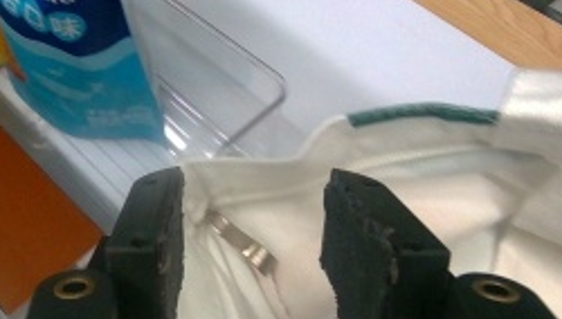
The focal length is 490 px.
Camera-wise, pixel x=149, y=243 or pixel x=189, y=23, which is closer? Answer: pixel x=149, y=243
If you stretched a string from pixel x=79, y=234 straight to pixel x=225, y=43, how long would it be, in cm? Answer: 19 cm
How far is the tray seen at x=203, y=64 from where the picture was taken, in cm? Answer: 32 cm
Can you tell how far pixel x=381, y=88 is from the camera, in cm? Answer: 33 cm
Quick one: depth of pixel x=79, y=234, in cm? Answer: 19 cm
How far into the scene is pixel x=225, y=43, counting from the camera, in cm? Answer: 33 cm
